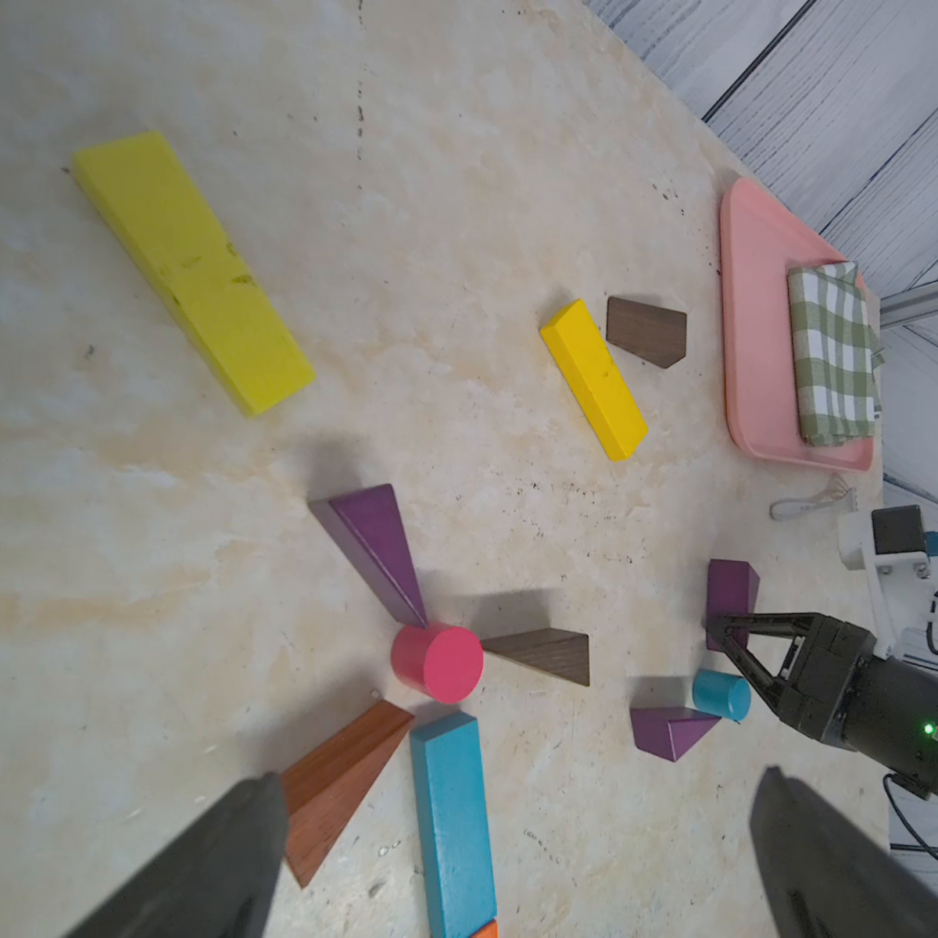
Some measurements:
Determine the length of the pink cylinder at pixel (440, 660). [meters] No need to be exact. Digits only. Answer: 0.04
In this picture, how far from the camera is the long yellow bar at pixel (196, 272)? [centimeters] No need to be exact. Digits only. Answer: 18
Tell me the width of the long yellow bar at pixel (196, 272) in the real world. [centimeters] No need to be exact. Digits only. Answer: 3
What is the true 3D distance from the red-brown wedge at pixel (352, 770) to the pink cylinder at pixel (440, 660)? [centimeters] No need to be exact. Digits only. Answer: 5
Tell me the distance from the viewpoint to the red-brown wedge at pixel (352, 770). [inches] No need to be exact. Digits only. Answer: 8
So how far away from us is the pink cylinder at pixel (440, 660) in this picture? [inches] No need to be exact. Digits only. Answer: 9
